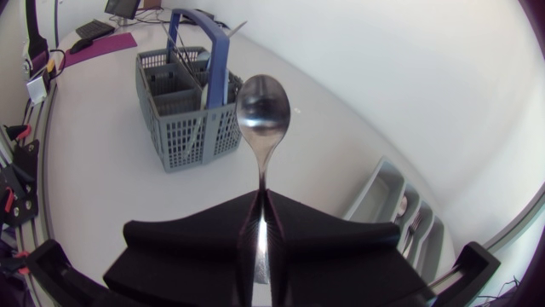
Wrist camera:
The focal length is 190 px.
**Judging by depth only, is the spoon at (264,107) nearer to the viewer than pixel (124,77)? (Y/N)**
Y.

